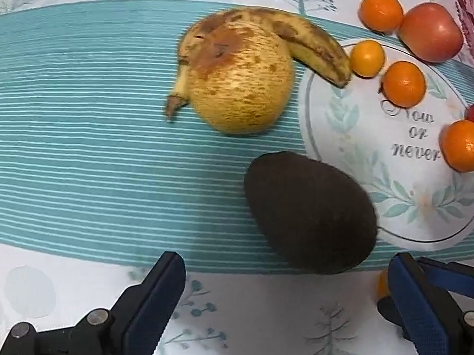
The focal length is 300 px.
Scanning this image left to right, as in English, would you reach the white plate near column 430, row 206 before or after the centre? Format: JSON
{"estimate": "after"}
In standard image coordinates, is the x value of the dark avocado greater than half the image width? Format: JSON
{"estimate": "yes"}
